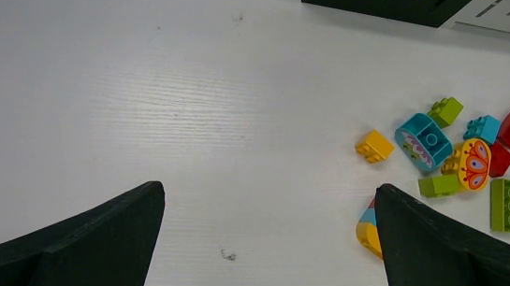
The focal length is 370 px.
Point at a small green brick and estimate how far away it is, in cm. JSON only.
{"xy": [509, 193], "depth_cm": 43.2}
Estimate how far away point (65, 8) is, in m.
0.40
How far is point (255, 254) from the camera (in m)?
0.39
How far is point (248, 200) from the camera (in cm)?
39.8
